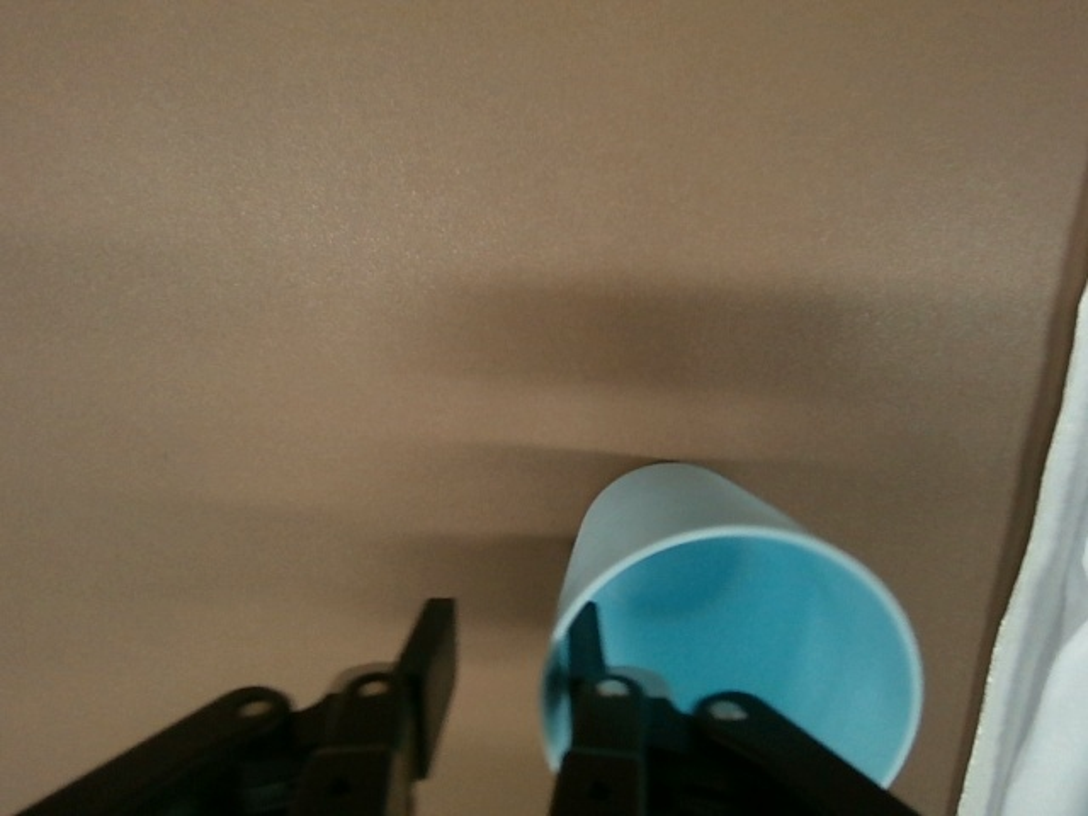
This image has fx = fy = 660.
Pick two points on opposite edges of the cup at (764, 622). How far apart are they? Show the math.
Actual span ≈ 7.7 cm
Endpoints: (558, 613), (910, 629)
Apparent span = √((910 − 558)² + (629 − 613)²) = 352 px
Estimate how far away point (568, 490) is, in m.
0.21
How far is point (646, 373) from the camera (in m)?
0.20
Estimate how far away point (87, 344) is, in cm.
19.6
